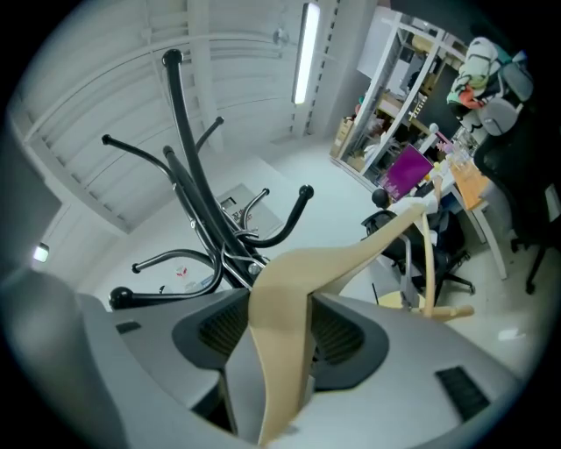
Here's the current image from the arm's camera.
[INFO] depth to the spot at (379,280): 0.94 m.
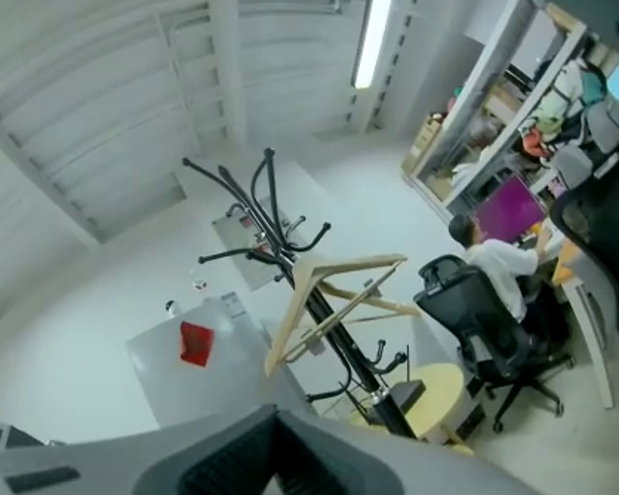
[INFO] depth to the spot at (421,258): 1.84 m.
